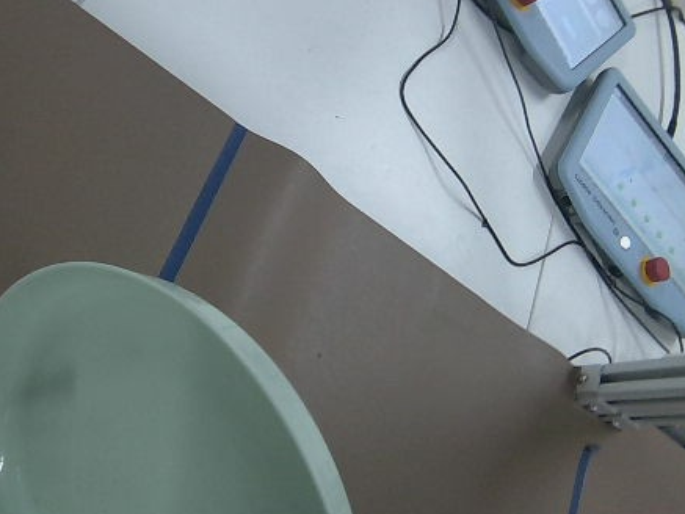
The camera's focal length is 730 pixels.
The surface at (237, 19) and the surface at (66, 350) are 45.3 cm apart.
The estimated depth of the surface at (69, 93) from the camera is 42.9 cm.
The picture puts the surface at (243, 47) at a depth of 64.0 cm.
